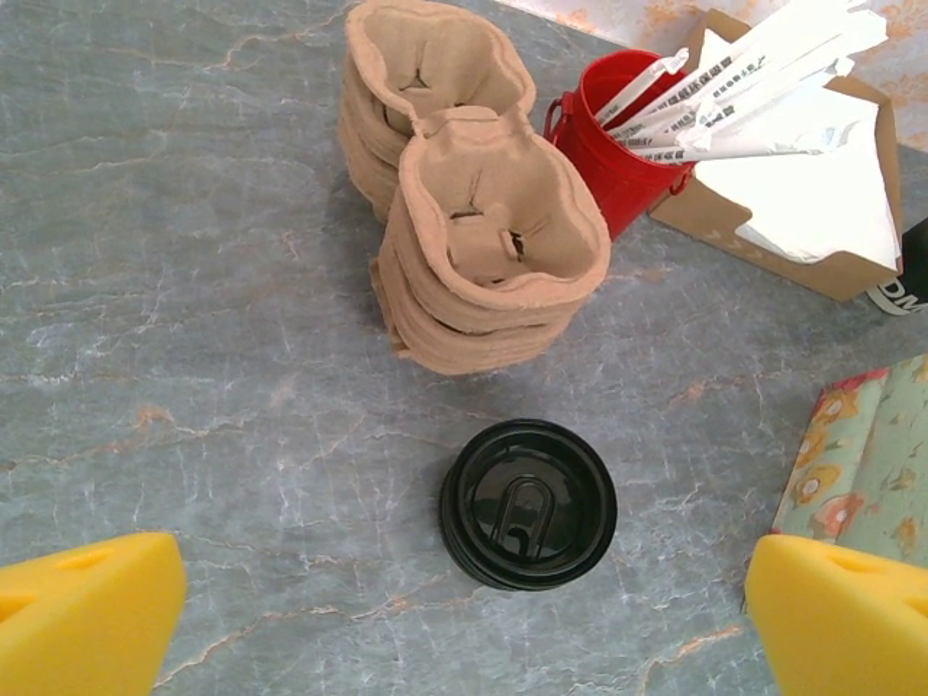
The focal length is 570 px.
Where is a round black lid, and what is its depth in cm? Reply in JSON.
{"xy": [527, 492], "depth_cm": 31.7}
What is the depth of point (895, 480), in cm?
35.2
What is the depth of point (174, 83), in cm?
40.6
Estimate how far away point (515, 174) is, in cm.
31.9
